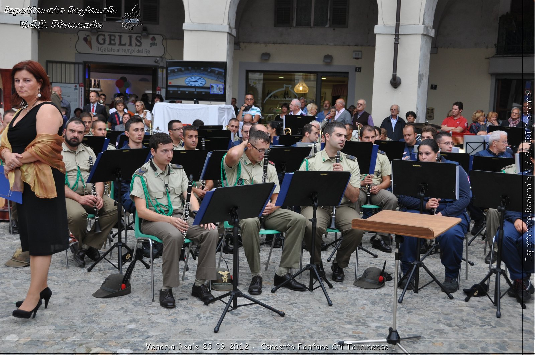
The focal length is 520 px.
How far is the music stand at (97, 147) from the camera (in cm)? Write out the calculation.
Opposite edges: (82, 142), (109, 142)
Actual size ≈ 34.9 cm
Size in the image = 109 - 82 = 27 px
Distance from the camera = focal length × actual size / size in the image = 520 × 34.9 / 27 = 672.1 cm
